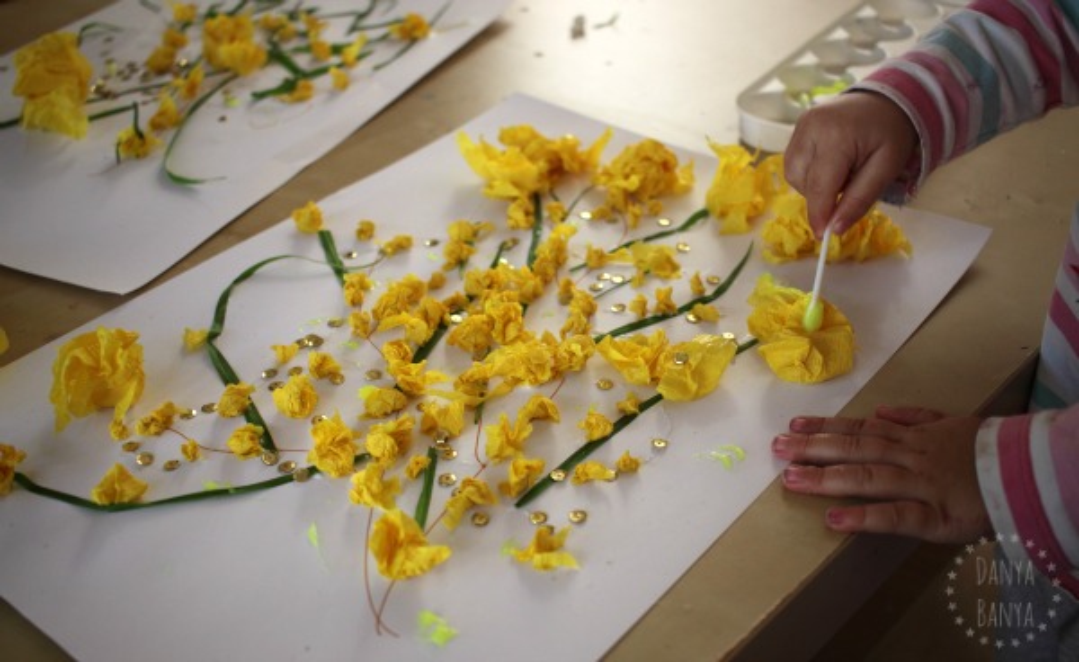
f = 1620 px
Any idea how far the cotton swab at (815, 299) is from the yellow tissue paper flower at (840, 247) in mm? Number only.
59
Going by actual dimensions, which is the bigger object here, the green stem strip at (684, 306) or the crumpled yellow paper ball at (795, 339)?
green stem strip
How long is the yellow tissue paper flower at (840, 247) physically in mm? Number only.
75
